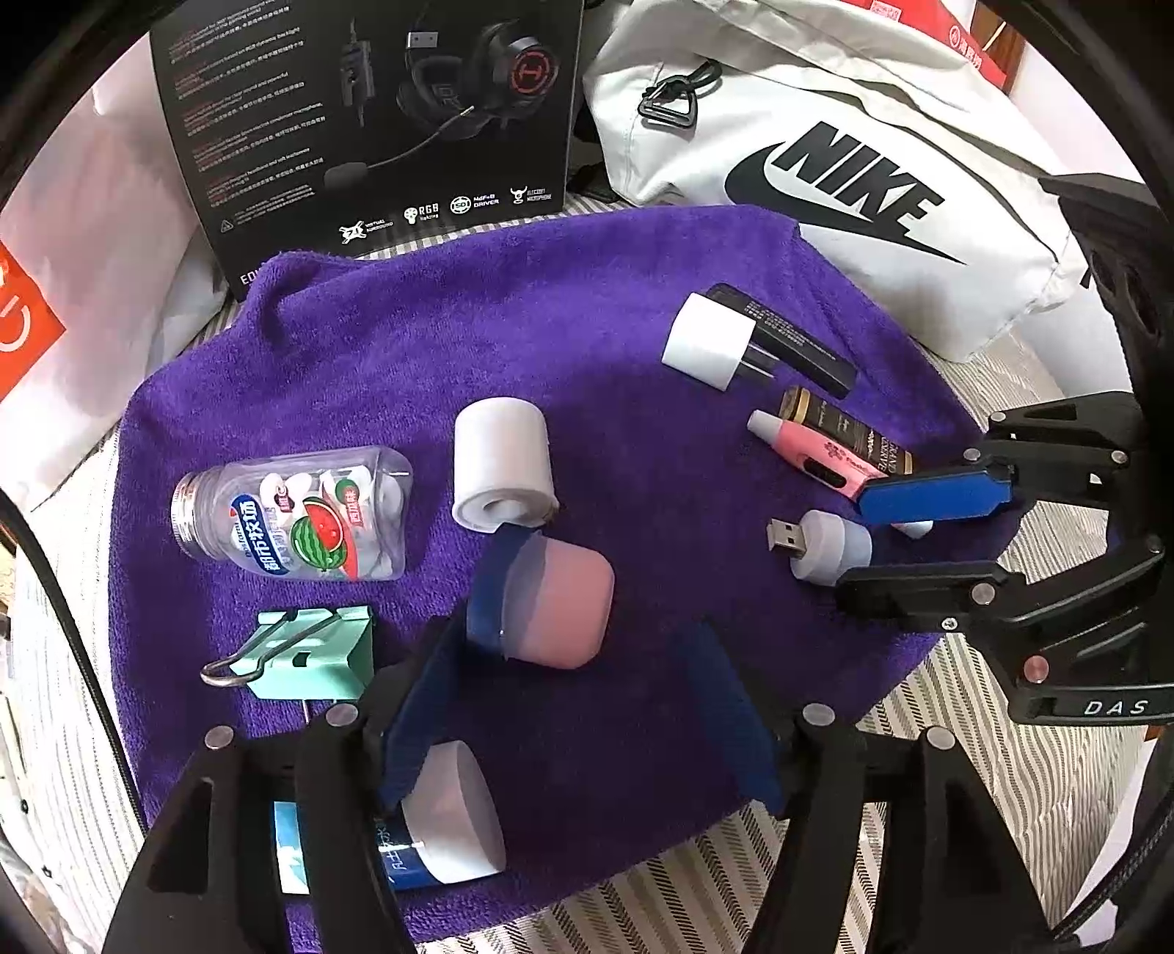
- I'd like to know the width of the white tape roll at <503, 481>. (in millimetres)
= 27
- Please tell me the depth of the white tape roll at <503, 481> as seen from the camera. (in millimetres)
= 117
